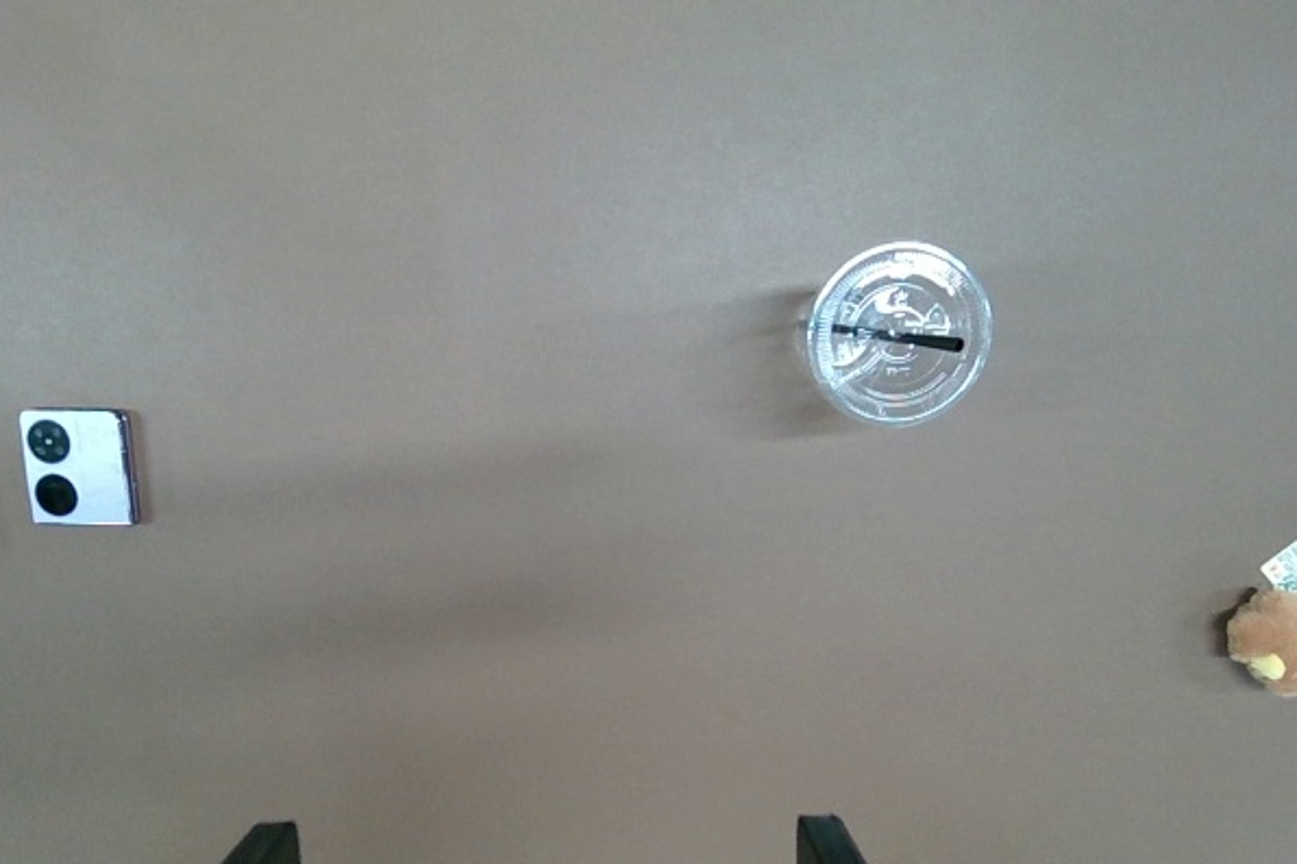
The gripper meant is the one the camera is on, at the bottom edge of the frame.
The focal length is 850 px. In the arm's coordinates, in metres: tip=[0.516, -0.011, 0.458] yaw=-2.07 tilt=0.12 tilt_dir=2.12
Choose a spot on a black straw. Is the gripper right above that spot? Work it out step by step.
Black straw: pixel (904, 338)
Going straight down, the gripper lands at: (622, 471)
Gap right in the picture ≈ 0.154 m
Gap up in the picture ≈ 0.093 m
Picture right, in the arm's axes = (cos(yaw), sin(yaw)) = (cos(-2.07), sin(-2.07)) = (-0.479, -0.878)
Picture up, in the arm's axes = (-sin(yaw), cos(yaw)) = (0.878, -0.479)
Move = gap right × picture right + gap up × picture up = 0.154 × (-0.479, -0.878) + 0.093 × (0.878, -0.479) = (0.008, -0.180) m
New position = tip + move = (0.516, -0.011) + (0.008, -0.180) = (0.524, -0.191) m
Distance to move = √(0.008² + (-0.180)²) = 0.180 m
Lined up (within 0.02 m)? 0.180 ≥ 0.02, so no
